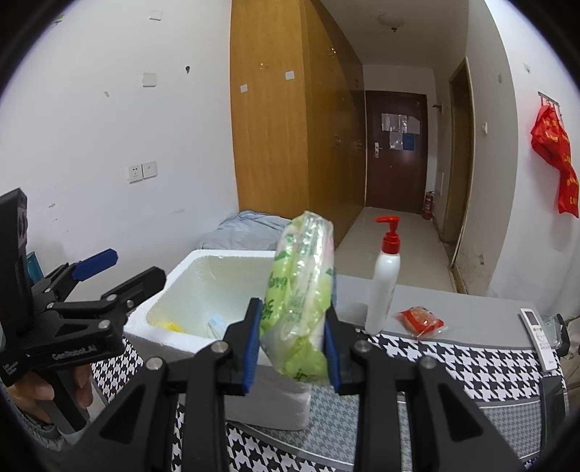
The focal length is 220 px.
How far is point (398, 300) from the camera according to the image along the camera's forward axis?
41.6cm

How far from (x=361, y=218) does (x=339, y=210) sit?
43.76 inches

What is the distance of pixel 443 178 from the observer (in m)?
2.38

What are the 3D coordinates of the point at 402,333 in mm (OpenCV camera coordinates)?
(199, 153, 337)

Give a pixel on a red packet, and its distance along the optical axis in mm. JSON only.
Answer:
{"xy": [420, 321], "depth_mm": 328}

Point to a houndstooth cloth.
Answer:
(471, 359)

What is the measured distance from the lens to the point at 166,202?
3.632 feet

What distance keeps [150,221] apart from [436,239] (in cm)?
296.9

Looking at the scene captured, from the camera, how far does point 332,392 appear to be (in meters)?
0.26

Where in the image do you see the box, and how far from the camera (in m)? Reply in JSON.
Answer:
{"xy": [203, 276], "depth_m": 0.292}

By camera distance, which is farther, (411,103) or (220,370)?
(411,103)

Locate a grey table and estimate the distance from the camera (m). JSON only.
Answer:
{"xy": [468, 308], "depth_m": 0.354}

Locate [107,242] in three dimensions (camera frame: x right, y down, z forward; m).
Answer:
(-0.896, -0.022, 0.818)

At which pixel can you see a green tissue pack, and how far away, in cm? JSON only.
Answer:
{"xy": [301, 290], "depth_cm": 9.8}

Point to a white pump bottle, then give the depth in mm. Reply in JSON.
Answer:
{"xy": [382, 286], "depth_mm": 303}

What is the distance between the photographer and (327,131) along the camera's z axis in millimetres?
1572

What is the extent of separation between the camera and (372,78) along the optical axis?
106.77 inches

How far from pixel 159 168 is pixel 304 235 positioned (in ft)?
4.04

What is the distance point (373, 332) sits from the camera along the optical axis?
34.2cm

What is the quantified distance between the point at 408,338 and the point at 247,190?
59.52 inches

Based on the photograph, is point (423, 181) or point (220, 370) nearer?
point (220, 370)

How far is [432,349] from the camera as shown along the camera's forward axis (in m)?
0.29

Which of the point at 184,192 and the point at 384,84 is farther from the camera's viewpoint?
the point at 384,84
